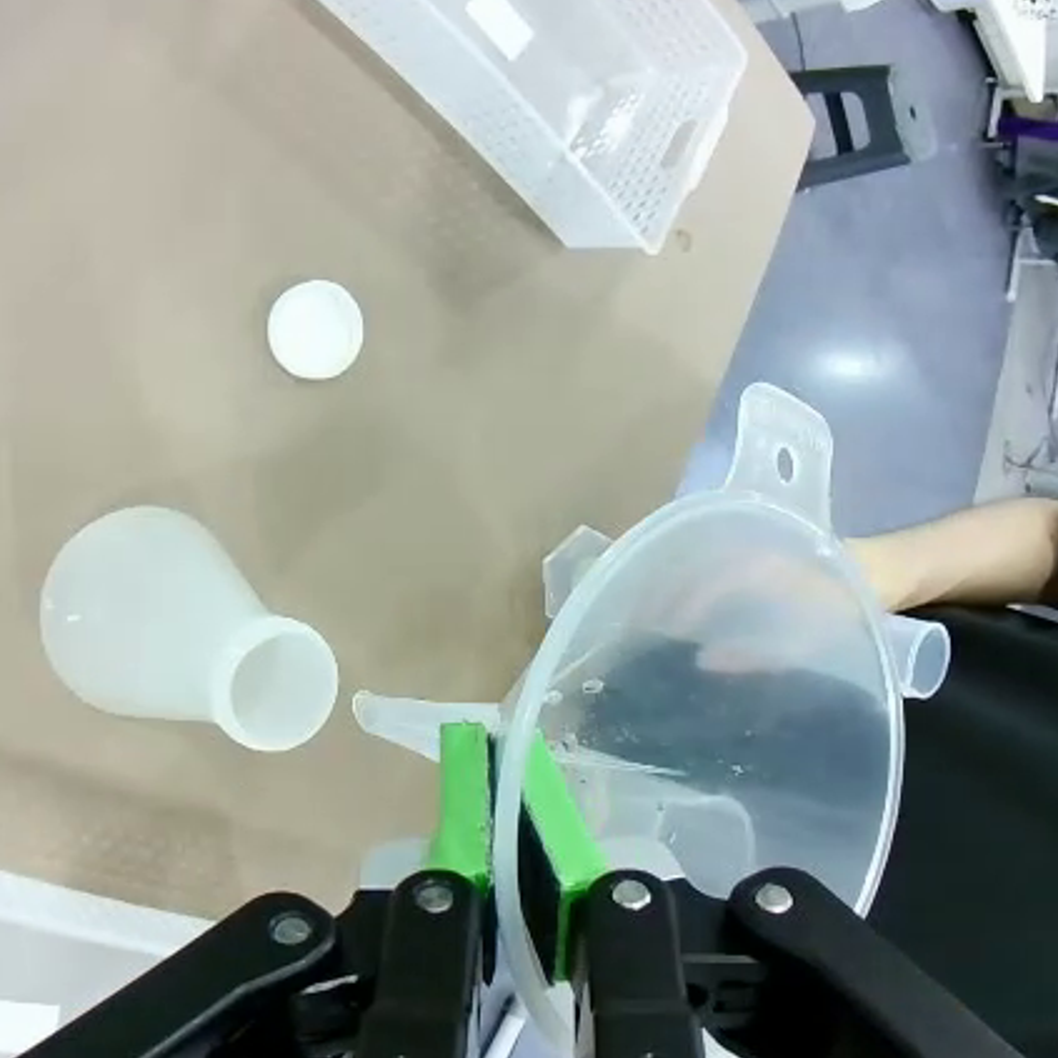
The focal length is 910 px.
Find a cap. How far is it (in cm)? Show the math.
Pixel: (318, 328)
Edge pixels: (315, 281), (315, 381)
Span in pixels = 381 - 281 = 100 px
Real span: about 5.5 cm
Distance from the camera = focal length * real span / span in pixels = 910 * 5.5 / 100 = 50.0 cm
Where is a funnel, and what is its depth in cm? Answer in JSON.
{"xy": [741, 669], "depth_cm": 18.7}
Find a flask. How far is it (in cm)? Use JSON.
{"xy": [178, 631], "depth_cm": 32.7}
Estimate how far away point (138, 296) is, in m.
0.418
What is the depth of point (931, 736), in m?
0.491
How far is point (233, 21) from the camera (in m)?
0.423
